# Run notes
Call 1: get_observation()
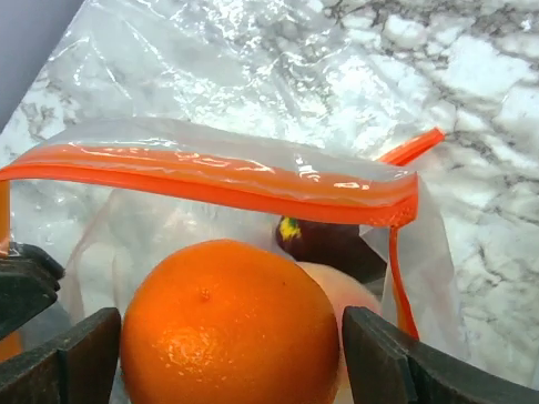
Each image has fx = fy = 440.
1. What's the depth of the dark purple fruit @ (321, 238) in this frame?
10.3 inches
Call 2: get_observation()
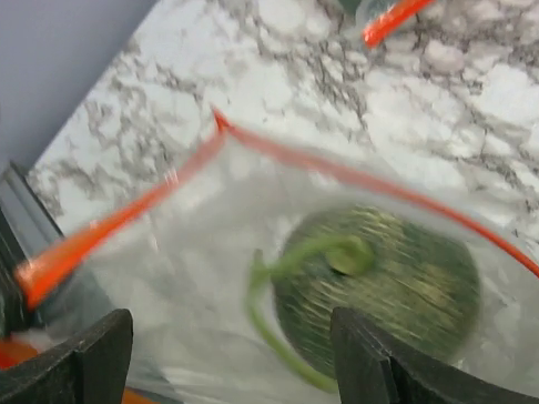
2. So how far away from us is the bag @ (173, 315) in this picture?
15.8 inches
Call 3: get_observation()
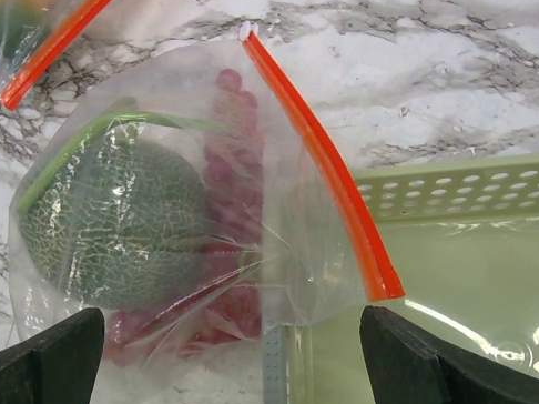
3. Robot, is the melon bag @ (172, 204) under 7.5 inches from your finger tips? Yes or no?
Yes
